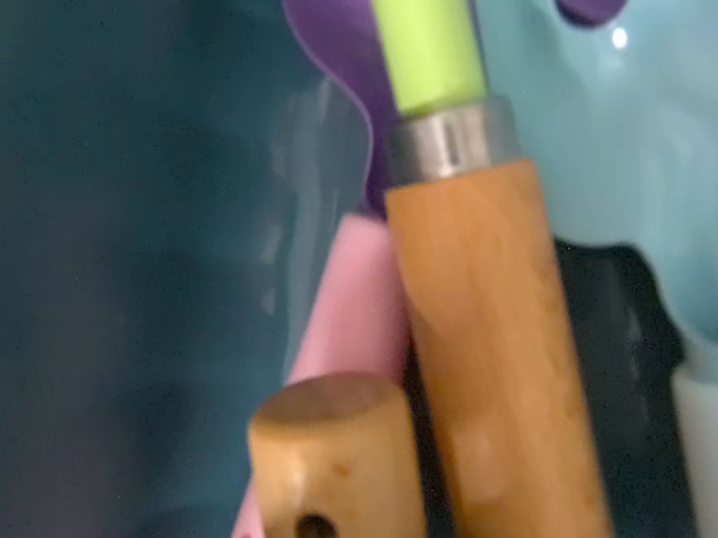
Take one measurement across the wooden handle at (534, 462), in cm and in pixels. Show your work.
Real span ≈ 2.0 cm
Opposite edges: (447, 481), (594, 449)
Apparent span = sqrt((594 - 447)^2 + (481 - 449)^2) = 150 px
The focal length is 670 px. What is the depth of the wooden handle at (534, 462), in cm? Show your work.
Depth = focal length * real span / apparent span = 670 * 2.0 / 150 = 8.9 cm
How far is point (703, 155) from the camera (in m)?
0.090
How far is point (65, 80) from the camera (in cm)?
8.8
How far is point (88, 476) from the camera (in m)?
0.101
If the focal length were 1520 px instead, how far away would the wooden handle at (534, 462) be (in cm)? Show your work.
Depth = focal length * real span / apparent span = 1520 * 2.0 / 150 = 20.3 cm
